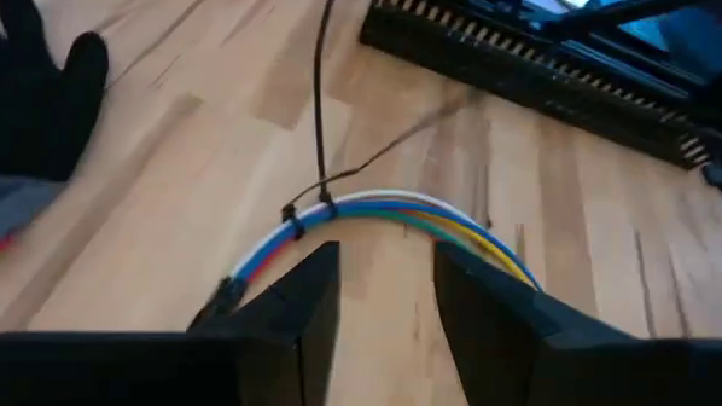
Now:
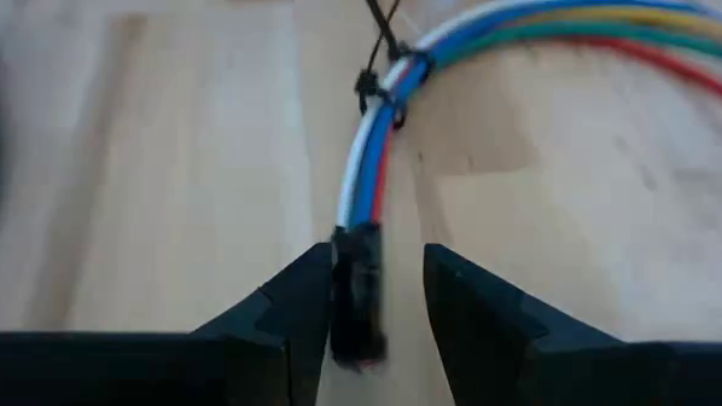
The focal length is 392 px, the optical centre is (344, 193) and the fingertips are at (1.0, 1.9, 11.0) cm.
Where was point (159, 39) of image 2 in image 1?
[201, 121]
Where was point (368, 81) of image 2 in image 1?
[290, 212]
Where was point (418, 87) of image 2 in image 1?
[321, 223]
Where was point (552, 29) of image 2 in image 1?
[428, 227]
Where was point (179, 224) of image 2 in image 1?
[153, 238]
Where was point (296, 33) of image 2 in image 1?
[279, 155]
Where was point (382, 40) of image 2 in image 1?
[316, 187]
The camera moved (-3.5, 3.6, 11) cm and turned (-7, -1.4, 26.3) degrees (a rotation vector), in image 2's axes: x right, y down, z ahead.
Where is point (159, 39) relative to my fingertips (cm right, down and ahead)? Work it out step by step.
Match in image 1: (201, 121)
Lens distortion: small
With the camera's turn undone = (201, 121) rotated by (7, 1.4, -26.3) degrees = (181, 143)
Parallax in y = 143 - 39 = 104 px
Pixels from centre = 143 - 193 = -50 px
Depth = (focal length * move down - pixels from centre * move ahead) / parallax = (392 * 3.6 - (-50) * 11) / 104 = (1411.2 - (-550)) / 104 = 1961.2 / 104 = 18.9 cm
Right of the camera = (x - centre x) * depth / focal length = (159 - 344) * 18.9 / 392 = -8.9 cm
Down from the camera = (y - centre y) * depth / focal length = (39 - 193) * 18.9 / 392 = -7.4 cm
Offset = (right, down, depth) - fingertips = (-8.9, -7.4, 18.9) - (1.0, 1.9, 11.0) = (-9.9, -9.3, 7.9) cm
If I closed now, would that point be between the fingertips? no
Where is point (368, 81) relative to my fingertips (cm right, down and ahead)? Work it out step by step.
Match in image 1: (290, 212)
Lens distortion: small
With the camera's turn undone = (290, 212) rotated by (7, 1.4, -26.3) degrees = (303, 185)
Parallax in y = 185 - 81 = 104 px
Pixels from centre = 185 - 193 = -8 px
Depth = (focal length * move down - pixels from centre * move ahead) / parallax = (392 * 3.6 - (-8) * 11) / 104 = (1411.2 - (-88)) / 104 = 1499.2 / 104 = 14.4 cm
Right of the camera = (x - centre x) * depth / focal length = (368 - 344) * 14.4 / 392 = 0.9 cm
Down from the camera = (y - centre y) * depth / focal length = (81 - 193) * 14.4 / 392 = -4.1 cm
Offset = (right, down, depth) - fingertips = (0.9, -4.1, 14.4) - (1.0, 1.9, 11.0) = (-0.1, -6.0, 3.4) cm
If I closed now, would that point be between the fingertips? no
